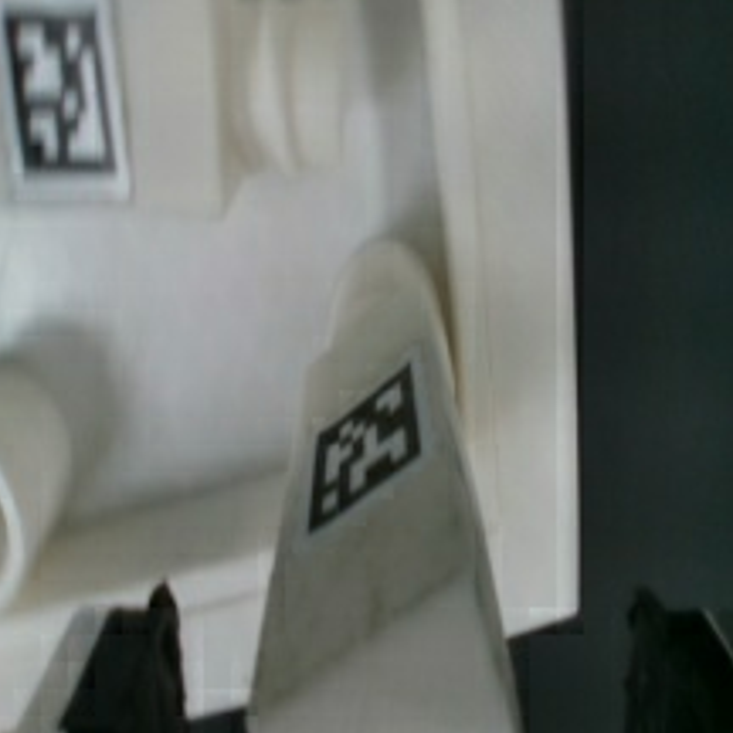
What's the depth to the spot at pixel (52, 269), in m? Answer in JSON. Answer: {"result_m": 0.149}
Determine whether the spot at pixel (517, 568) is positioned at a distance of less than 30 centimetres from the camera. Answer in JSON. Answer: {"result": true}
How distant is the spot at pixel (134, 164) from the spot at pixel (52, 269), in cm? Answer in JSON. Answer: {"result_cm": 5.2}
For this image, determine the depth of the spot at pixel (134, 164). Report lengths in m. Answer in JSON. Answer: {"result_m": 0.114}
